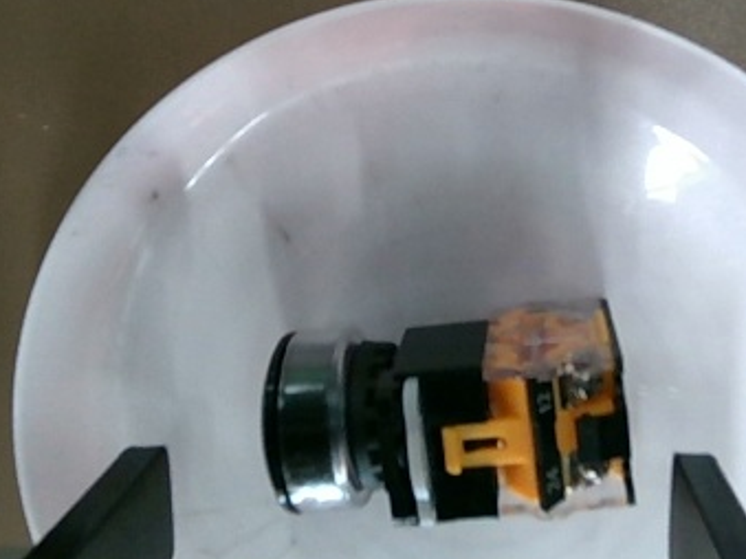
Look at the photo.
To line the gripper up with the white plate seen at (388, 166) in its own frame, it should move 9 millimetres left and 58 millimetres up.
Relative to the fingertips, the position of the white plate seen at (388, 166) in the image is higher.
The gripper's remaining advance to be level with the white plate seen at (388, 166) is 16 millimetres.
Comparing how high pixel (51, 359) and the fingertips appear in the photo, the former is higher.
